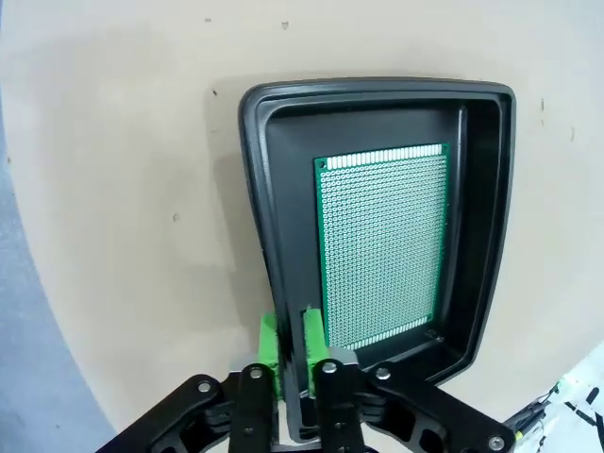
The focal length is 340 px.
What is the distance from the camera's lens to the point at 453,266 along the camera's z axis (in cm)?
19.8

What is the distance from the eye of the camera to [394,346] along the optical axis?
0.669ft

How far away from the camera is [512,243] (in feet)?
0.731

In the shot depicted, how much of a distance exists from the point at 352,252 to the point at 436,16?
13.2 cm

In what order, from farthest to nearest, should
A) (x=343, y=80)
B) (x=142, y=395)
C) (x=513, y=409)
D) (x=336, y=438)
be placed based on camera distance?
(x=513, y=409)
(x=142, y=395)
(x=343, y=80)
(x=336, y=438)

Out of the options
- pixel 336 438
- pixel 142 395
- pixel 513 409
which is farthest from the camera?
pixel 513 409

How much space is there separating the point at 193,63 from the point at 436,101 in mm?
115

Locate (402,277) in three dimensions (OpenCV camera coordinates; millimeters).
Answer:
(57, 26, 187)

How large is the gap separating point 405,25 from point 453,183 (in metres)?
0.089

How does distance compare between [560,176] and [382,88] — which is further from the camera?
[560,176]

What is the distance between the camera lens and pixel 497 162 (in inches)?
6.16

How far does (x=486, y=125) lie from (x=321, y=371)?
14.4cm

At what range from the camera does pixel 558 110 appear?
19.6 cm

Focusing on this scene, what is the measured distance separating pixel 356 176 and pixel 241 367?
0.120m

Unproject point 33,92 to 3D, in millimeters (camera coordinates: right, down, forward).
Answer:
(-109, -57, 99)

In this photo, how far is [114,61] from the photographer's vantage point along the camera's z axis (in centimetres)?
10.8

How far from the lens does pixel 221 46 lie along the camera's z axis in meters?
0.120

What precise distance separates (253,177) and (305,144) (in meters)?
0.038

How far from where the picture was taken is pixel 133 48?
0.109 m

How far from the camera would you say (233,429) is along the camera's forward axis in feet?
0.251

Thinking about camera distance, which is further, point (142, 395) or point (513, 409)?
point (513, 409)

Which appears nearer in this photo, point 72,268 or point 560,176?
point 72,268

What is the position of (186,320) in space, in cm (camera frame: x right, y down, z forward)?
(-5.7, 4.4, 15.8)
